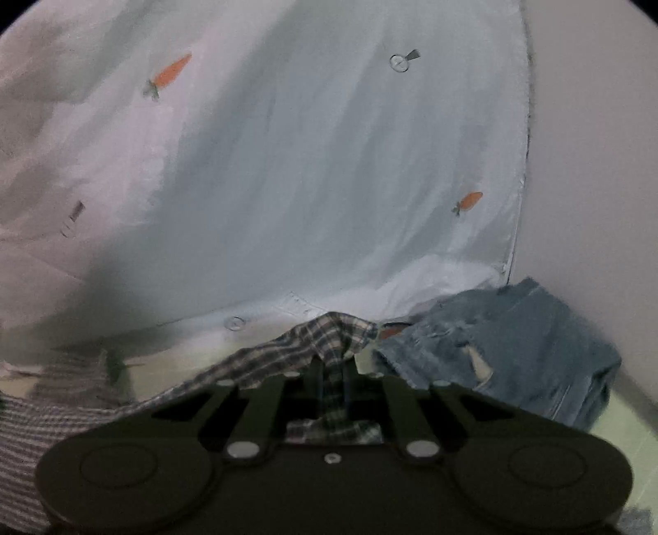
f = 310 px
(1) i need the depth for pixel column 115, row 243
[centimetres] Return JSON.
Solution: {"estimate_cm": 31.1}
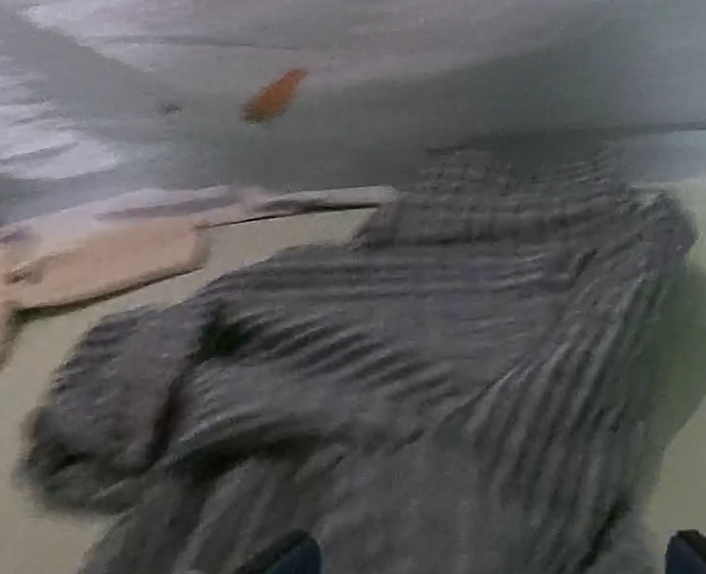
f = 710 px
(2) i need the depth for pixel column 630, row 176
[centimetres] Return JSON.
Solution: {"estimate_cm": 49.6}
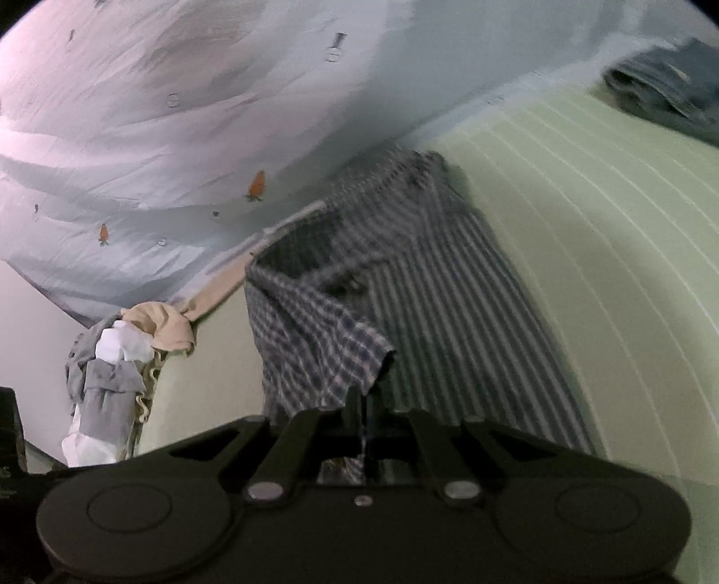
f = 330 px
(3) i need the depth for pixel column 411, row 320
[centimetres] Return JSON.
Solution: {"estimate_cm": 29.2}
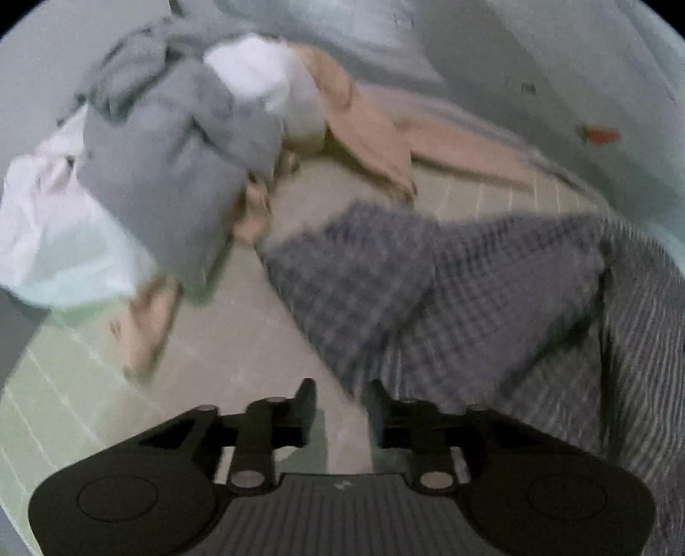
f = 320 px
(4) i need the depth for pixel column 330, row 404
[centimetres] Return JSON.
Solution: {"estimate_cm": 18.9}
